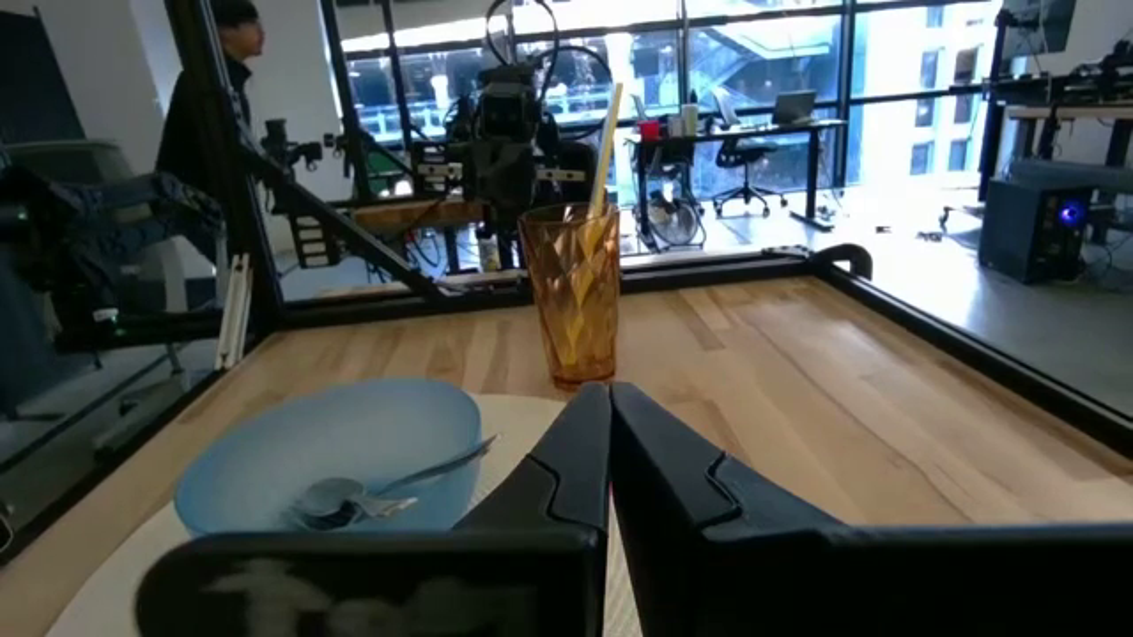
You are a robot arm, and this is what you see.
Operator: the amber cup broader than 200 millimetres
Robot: No.
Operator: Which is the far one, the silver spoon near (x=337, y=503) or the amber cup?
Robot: amber cup
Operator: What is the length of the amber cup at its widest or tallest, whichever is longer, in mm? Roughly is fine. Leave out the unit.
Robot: 169
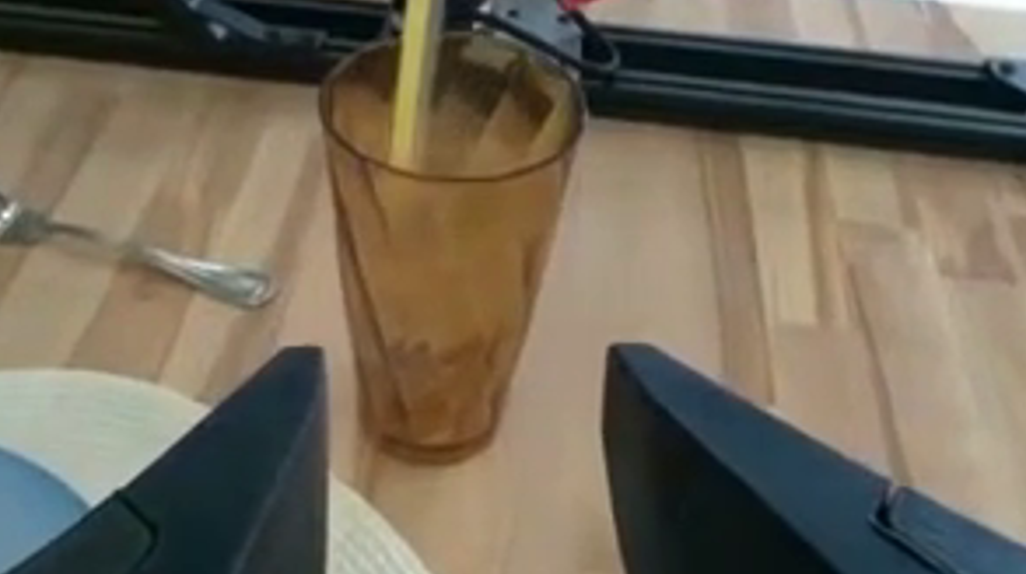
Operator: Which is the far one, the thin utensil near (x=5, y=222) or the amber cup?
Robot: thin utensil
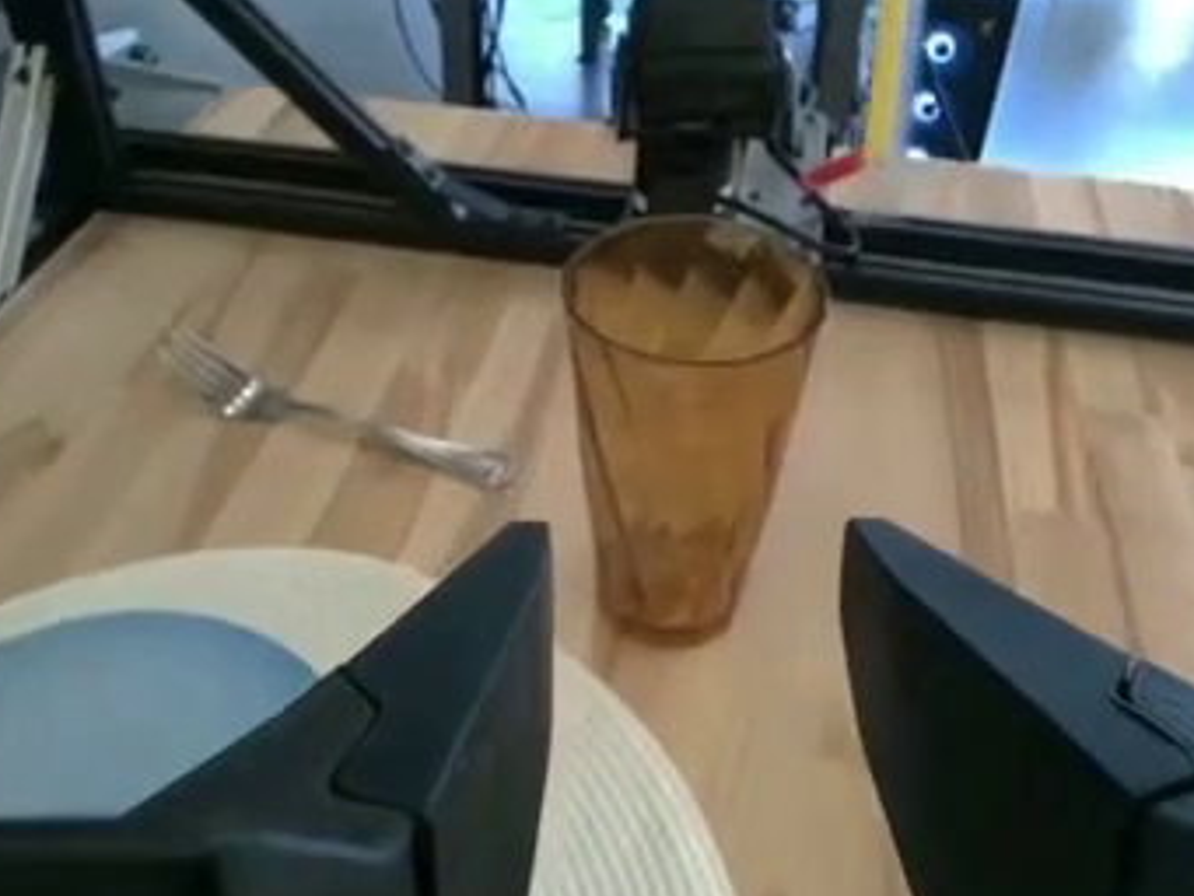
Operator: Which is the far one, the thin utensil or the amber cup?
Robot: thin utensil
